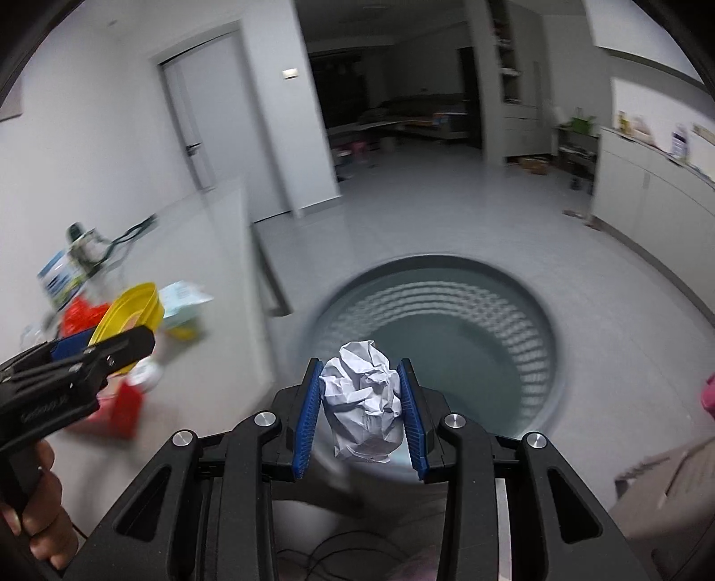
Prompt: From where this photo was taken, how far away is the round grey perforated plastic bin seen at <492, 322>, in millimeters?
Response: Roughly 319 millimeters.

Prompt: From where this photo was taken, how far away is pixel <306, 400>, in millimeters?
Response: Roughly 90 millimeters.

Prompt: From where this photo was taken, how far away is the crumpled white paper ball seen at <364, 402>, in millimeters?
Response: Roughly 98 millimeters.

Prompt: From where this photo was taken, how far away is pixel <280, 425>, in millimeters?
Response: Roughly 76 millimeters.

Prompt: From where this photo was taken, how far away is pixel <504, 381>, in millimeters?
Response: Roughly 305 millimeters.

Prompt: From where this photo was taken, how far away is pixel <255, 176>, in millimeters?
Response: Roughly 2235 millimeters.

